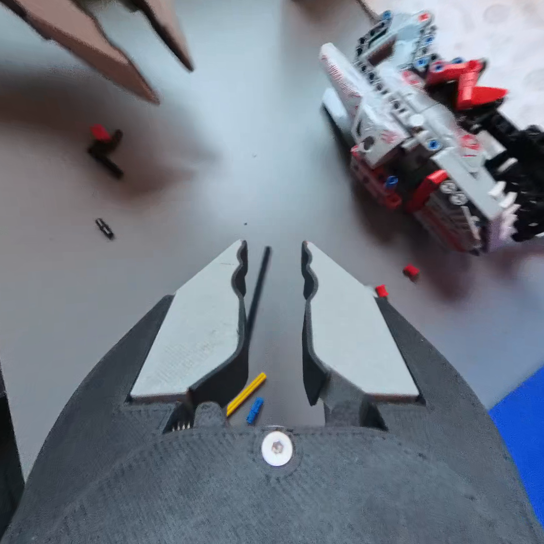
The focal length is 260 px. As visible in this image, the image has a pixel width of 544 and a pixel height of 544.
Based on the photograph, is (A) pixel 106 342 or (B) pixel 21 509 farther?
(A) pixel 106 342

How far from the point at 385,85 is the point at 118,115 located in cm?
21.1

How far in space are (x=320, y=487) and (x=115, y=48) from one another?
210 millimetres

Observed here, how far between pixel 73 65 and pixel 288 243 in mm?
251

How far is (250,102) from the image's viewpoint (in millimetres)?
222

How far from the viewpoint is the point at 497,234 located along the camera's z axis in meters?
0.144

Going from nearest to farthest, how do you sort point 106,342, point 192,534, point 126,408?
point 192,534 < point 126,408 < point 106,342

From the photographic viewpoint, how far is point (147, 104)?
8.82 inches

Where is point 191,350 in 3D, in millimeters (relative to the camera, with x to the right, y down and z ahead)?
(-23, 22, 74)

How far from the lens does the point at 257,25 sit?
237 mm

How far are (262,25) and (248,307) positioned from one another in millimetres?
255

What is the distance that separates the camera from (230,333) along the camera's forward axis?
0.262 feet

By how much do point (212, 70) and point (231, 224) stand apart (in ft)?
0.474

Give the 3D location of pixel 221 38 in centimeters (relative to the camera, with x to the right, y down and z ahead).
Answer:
(-4.6, -21.1, 23.5)

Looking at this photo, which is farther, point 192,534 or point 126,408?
point 126,408

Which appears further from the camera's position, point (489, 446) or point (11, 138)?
point (11, 138)

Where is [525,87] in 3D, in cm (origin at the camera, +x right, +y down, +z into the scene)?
(19.4, -14.0, 19.5)

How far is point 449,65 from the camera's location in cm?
13.9

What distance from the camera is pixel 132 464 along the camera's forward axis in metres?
0.048

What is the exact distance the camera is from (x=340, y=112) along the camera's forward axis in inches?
8.21

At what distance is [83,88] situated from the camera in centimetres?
22.8

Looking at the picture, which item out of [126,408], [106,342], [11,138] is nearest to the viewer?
[126,408]
